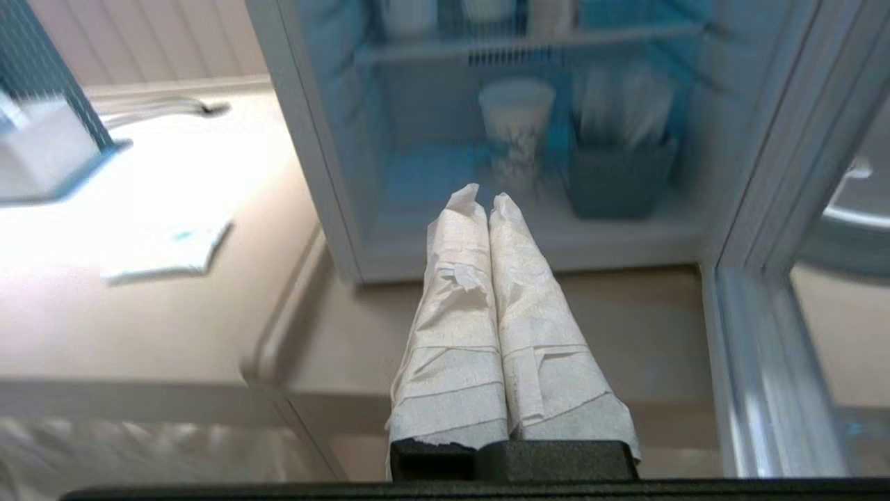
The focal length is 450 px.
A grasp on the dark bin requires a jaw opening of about 9cm.
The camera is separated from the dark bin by 39cm.
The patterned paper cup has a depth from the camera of 44cm.
